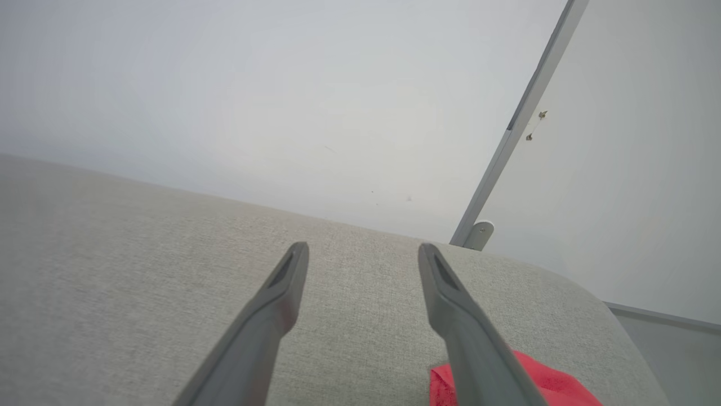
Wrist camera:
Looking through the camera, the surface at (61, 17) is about 33.5 centimeters away.
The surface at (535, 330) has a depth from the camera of 26.4 centimeters.
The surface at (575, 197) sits 50.6 centimeters from the camera.
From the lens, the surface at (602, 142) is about 43.7 centimeters away.
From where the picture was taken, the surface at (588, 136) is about 43.3 centimeters away.
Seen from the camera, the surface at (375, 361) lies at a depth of 21.0 centimeters.
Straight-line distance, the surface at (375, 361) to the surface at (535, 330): 16.6 centimeters.
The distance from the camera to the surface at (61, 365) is 16.6 centimeters.
